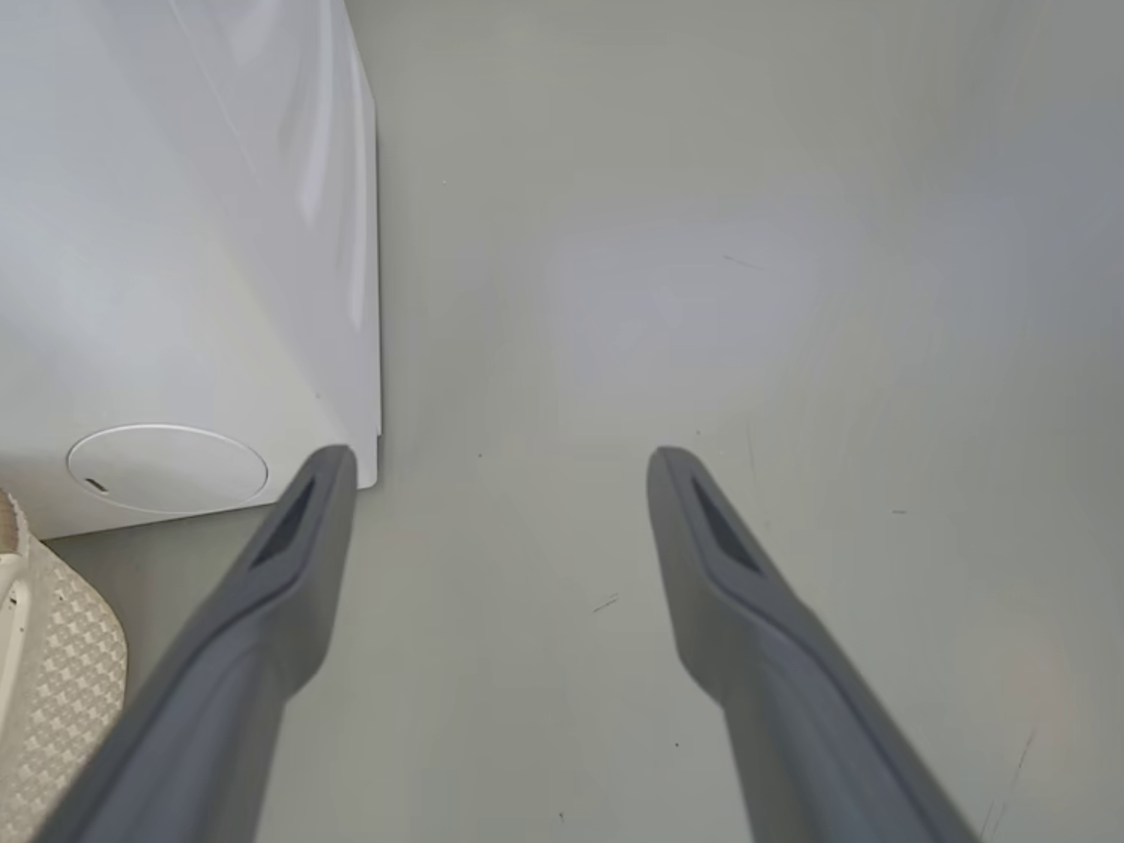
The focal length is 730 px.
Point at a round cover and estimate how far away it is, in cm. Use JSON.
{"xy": [168, 469], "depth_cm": 40.2}
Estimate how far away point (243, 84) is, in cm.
31.6
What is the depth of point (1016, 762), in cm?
31.4
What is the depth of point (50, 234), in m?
0.267
